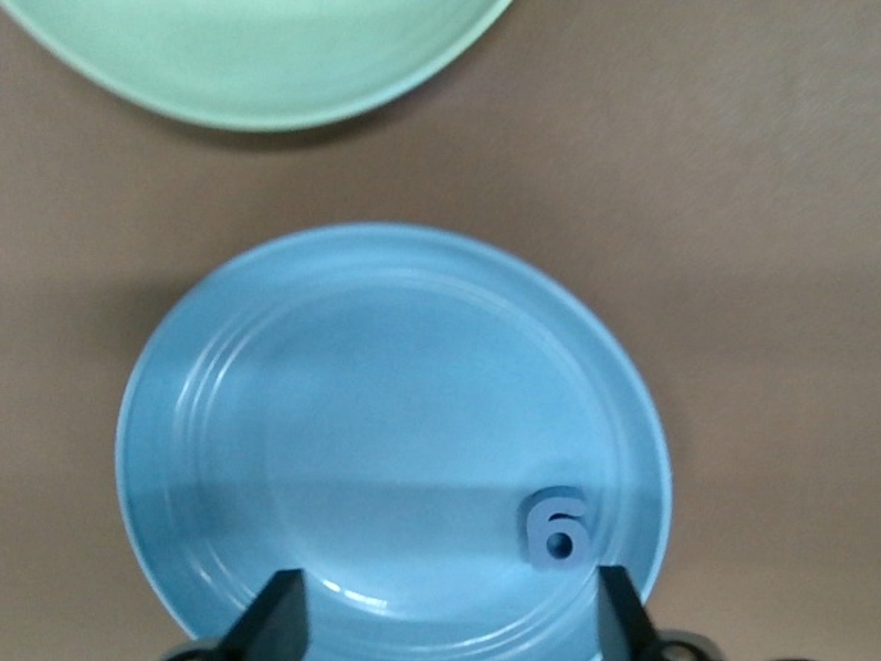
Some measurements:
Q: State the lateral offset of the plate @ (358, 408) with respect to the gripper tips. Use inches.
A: It comes to 1.5 in left.
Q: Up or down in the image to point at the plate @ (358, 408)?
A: Direction: up.
